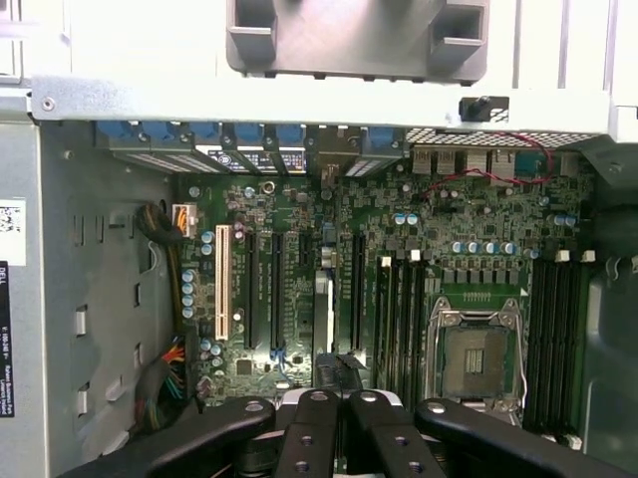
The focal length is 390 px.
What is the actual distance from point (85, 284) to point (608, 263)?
347mm

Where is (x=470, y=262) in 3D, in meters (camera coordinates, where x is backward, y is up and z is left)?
(-0.306, -0.015, -0.119)

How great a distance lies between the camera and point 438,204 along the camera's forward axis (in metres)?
0.303

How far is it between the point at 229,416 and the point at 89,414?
140 millimetres

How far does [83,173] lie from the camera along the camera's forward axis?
181mm

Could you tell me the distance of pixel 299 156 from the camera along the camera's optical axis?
0.691ft

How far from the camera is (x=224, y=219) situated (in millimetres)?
300

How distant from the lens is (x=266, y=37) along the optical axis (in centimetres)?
27.4

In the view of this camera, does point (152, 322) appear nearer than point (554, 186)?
Yes

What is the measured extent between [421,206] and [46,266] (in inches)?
9.50

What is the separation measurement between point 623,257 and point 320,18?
0.947ft

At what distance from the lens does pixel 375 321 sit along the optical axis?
30.7 cm

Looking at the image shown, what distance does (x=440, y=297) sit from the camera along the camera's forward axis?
12.11 inches

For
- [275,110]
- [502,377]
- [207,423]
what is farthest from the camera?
[502,377]

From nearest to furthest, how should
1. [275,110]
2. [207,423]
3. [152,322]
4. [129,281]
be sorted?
[207,423] → [275,110] → [129,281] → [152,322]

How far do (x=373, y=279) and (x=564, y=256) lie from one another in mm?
143

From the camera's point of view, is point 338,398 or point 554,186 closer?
point 338,398

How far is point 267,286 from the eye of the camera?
0.303m

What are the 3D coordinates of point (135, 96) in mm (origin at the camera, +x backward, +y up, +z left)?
(-147, 56, 69)

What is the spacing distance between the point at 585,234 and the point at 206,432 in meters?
0.327

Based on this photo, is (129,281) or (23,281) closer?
(23,281)

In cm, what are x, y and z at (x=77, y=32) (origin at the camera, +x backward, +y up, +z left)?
(-30.3, 16.5, 18.8)

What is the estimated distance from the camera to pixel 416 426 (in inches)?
3.81
